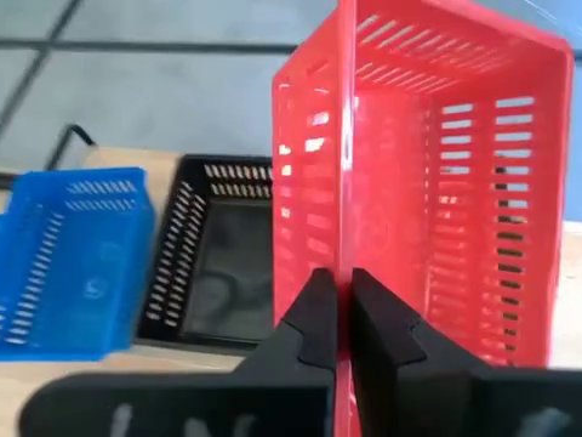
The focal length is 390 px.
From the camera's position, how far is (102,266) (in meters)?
0.35

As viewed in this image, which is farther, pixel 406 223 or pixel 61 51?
pixel 61 51

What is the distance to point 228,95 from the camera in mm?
1682

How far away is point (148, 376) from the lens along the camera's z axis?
0.04 m

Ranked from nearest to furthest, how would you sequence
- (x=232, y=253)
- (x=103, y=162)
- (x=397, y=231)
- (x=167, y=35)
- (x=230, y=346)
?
(x=397, y=231) → (x=230, y=346) → (x=232, y=253) → (x=103, y=162) → (x=167, y=35)

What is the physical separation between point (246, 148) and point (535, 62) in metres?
1.43

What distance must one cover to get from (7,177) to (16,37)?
1932 millimetres

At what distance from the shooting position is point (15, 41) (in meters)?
2.01

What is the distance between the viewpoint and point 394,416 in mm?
64

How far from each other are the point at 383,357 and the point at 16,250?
0.36 m

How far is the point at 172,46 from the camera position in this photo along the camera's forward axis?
1849 millimetres

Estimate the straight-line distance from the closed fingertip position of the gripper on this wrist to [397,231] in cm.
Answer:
10.4

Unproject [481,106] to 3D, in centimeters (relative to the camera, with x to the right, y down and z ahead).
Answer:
(9.4, -5.5, 18.9)

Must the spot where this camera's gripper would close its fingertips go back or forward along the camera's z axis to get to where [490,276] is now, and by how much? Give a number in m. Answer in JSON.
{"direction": "forward", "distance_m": 0.078}

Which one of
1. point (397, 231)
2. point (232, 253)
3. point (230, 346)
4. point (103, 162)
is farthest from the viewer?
point (103, 162)

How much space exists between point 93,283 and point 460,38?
1.086 ft

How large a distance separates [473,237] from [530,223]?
0.03m

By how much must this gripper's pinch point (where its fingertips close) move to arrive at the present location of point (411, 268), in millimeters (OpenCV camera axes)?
(50, 9, 99)

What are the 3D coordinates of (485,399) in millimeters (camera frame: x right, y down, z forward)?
(19, 18, 38)

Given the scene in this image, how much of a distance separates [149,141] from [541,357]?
65.08 inches

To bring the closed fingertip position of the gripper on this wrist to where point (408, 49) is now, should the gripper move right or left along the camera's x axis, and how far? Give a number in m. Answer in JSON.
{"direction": "right", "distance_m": 0.034}

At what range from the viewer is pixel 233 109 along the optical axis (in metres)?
1.64

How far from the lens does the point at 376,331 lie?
7.1 centimetres

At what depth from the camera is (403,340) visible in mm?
65

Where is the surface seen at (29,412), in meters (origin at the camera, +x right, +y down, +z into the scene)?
(-0.023, 0.017, 0.036)

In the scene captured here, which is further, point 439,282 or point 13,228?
point 13,228

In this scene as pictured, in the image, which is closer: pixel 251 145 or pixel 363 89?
pixel 363 89
